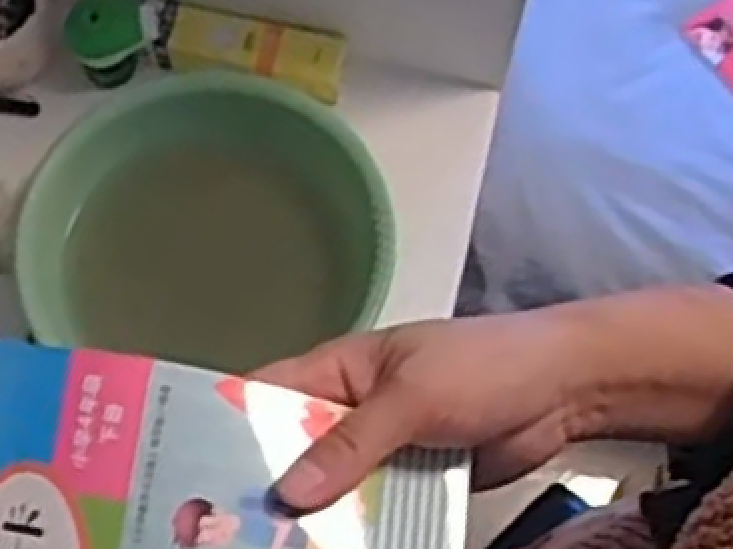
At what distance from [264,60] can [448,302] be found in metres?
0.258

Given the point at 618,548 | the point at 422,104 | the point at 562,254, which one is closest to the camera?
the point at 618,548

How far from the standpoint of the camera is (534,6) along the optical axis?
1428 millimetres

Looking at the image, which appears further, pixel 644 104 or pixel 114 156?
pixel 644 104

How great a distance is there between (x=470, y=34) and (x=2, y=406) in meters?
0.707

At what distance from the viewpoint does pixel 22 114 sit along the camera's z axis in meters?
1.077

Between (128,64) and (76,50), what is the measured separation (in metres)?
0.044

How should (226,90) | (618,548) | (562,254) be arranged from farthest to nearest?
(562,254) → (226,90) → (618,548)

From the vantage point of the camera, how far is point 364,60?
3.568 ft

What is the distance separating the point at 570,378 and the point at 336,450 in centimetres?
8.4

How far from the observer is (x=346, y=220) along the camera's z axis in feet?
3.450

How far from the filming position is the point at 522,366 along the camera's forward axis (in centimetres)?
41.5

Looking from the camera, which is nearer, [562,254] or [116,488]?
[116,488]

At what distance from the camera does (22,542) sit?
0.407m

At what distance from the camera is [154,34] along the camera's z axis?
3.455ft

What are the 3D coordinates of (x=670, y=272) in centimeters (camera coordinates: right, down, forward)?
(32.9, -0.1, 141.4)

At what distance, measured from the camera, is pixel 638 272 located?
1.417 meters

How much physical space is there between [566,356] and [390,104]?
70.2cm

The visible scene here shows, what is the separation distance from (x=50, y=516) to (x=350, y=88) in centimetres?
73.5

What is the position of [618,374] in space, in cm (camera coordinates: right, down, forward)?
(8.4, 3.4, 43.3)

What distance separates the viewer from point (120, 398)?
406 millimetres

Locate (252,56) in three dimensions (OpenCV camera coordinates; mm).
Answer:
(-96, -181, 1072)

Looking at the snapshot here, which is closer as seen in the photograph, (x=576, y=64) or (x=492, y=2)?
(x=492, y=2)
